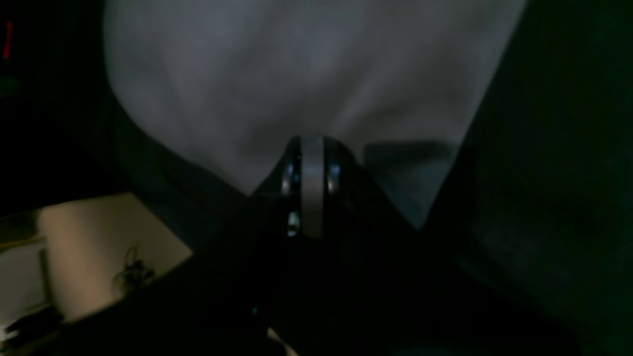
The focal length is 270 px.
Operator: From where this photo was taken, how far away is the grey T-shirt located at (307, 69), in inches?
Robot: 4.8in
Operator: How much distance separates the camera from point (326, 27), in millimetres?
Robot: 115mm
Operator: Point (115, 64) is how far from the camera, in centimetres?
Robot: 19.3cm
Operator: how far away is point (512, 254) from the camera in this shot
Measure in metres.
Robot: 0.100m
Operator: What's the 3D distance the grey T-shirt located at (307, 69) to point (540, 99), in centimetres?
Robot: 8.8cm
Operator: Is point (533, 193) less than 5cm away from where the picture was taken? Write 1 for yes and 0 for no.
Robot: 0
